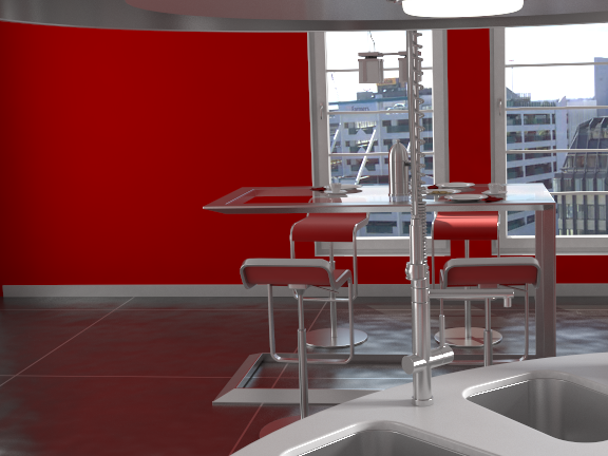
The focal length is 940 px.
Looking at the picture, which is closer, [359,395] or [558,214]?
[359,395]

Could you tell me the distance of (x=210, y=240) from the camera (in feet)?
23.2

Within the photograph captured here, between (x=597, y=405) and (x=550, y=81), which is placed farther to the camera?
(x=550, y=81)

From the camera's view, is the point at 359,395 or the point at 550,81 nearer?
the point at 359,395

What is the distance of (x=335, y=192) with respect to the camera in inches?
194

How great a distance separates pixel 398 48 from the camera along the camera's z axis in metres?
6.73

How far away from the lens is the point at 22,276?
7387 millimetres

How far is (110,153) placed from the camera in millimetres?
7107

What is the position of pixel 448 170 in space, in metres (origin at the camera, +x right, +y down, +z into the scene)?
(1.06, -0.42, 6.81)

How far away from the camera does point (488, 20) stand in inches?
36.1

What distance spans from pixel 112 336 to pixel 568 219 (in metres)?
3.29

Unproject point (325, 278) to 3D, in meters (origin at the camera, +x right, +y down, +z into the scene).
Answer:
(0.09, 0.21, 3.98)

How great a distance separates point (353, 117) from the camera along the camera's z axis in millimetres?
6869

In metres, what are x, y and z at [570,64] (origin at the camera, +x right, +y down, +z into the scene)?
(1.90, -1.16, 6.53)

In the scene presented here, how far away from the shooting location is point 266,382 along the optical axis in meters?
5.07

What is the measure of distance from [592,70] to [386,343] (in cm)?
253

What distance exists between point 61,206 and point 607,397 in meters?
5.72

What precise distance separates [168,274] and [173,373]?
6.40 ft

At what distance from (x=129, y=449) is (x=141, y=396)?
0.71 meters

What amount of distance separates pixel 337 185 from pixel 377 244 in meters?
2.14

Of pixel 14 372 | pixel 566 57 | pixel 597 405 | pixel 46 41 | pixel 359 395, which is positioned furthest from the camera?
pixel 46 41

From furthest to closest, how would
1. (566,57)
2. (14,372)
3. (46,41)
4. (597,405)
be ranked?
(46,41) > (566,57) > (14,372) > (597,405)

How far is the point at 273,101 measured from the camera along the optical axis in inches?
269
